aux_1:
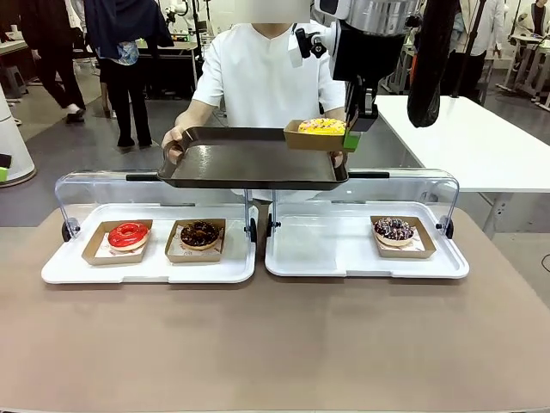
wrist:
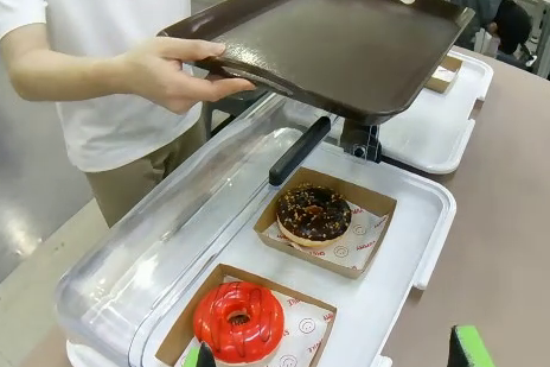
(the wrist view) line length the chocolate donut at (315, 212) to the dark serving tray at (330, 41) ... 214 mm.
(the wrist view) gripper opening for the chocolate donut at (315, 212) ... 92 mm.
